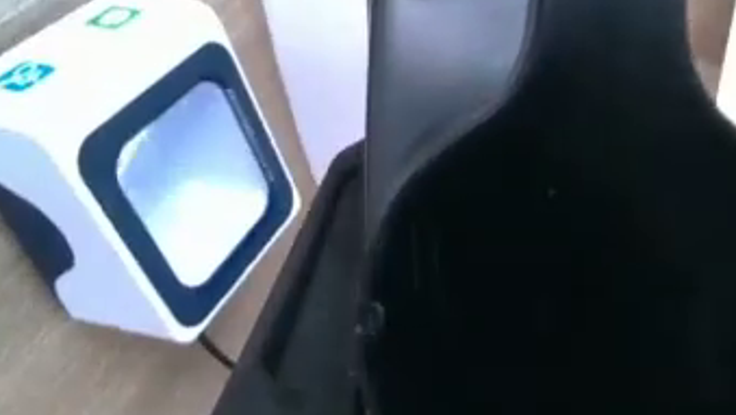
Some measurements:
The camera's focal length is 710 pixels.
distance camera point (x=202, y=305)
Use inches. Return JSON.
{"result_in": 11.8}
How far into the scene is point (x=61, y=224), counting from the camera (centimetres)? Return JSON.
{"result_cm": 26.7}
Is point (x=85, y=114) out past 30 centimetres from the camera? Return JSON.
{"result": false}
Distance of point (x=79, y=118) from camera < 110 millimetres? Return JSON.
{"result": false}
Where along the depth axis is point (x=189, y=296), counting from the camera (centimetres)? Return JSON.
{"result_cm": 29.2}
